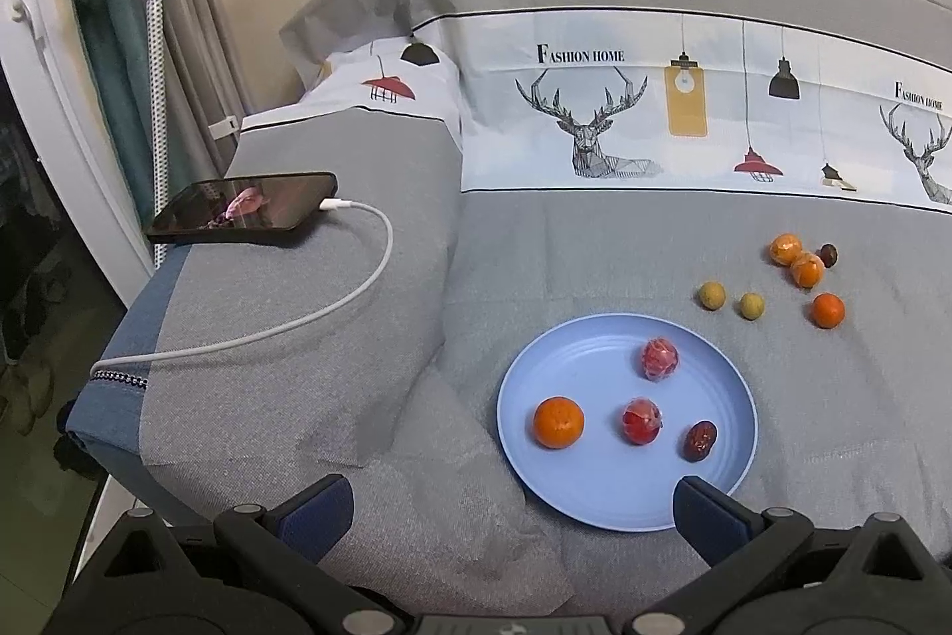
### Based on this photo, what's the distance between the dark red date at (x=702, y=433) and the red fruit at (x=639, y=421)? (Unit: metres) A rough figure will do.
0.05 m

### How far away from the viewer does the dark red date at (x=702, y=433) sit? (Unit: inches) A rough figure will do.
13 in

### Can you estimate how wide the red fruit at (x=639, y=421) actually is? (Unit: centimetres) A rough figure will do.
3 cm

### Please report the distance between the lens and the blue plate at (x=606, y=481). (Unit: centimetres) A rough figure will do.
34 cm

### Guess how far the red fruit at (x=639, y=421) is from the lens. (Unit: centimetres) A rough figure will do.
35 cm

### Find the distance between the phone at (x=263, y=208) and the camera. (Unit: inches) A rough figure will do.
12 in

